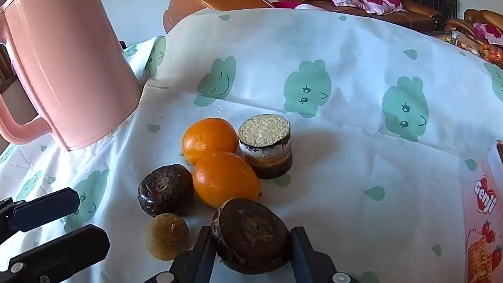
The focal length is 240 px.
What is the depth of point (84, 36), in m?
0.17
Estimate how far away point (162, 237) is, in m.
0.12
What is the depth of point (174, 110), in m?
0.22
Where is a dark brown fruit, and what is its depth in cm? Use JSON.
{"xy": [251, 237], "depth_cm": 10.5}
